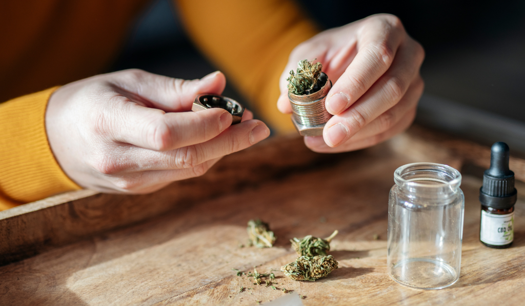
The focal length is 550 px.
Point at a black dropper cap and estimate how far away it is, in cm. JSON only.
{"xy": [499, 180], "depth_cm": 35.6}
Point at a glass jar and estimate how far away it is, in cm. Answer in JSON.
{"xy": [425, 226], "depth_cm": 37.9}
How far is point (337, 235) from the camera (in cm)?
40.2
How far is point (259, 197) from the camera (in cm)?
46.7
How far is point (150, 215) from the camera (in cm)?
44.1
